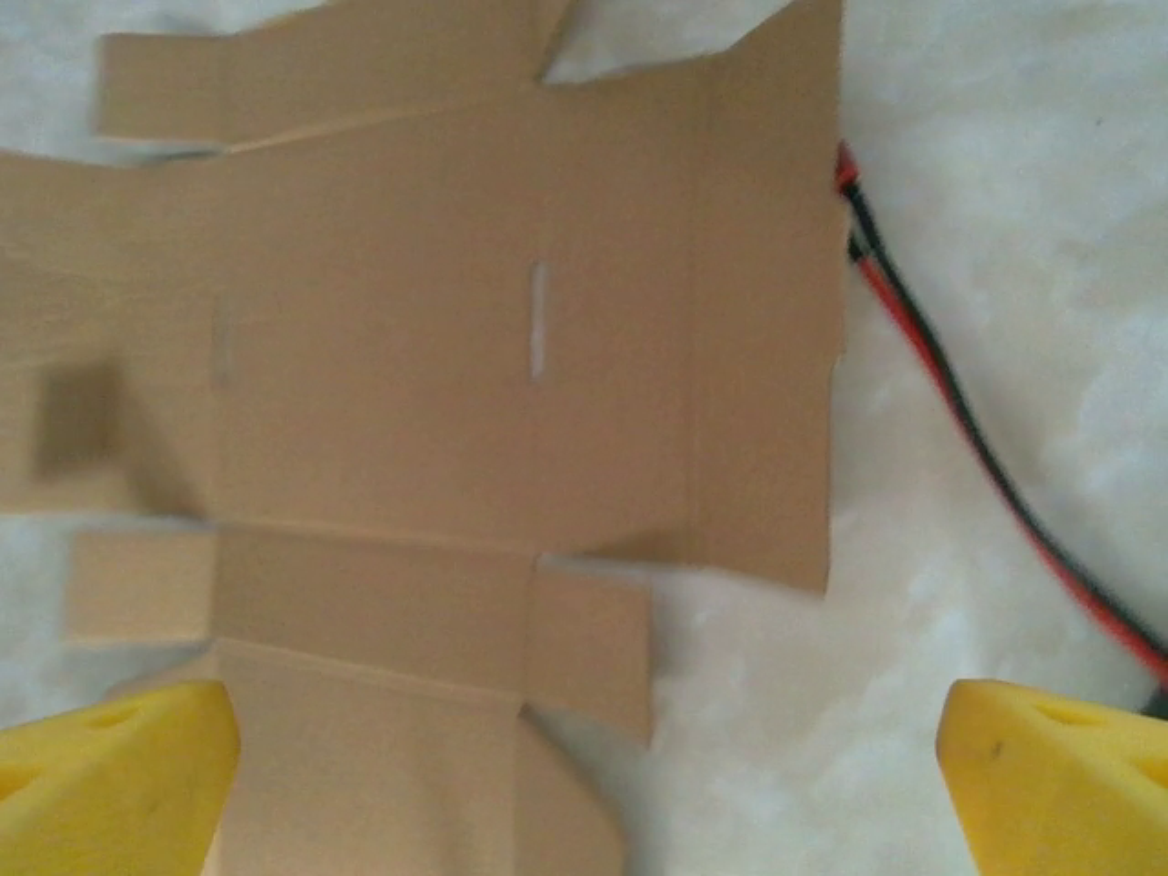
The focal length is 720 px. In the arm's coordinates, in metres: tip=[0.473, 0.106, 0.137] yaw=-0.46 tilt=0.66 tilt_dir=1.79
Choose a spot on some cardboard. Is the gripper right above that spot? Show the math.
Cardboard: at (457, 365)
Where the gripper would land: (769, 589)
Gap right in the picture ≈ -0.105 m
Gap up in the picture ≈ 0.070 m
Picture right, in the arm's axes = (cos(yaw), sin(yaw)) = (cos(-0.46), sin(-0.46)) = (0.896, -0.444)
Picture up, in the arm's axes = (-sin(yaw), cos(yaw)) = (0.444, 0.896)
Move = gap right × picture right + gap up × picture up = -0.105 × (0.896, -0.444) + 0.070 × (0.444, 0.896) = (-0.063, 0.109) m
New position = tip + move = (0.473, 0.106) + (-0.063, 0.109) = (0.410, 0.215) m
Distance to move = √((-0.063)² + 0.109²) = 0.126 m
Lined up (within 0.02 m)? 0.126 ≥ 0.02, so no
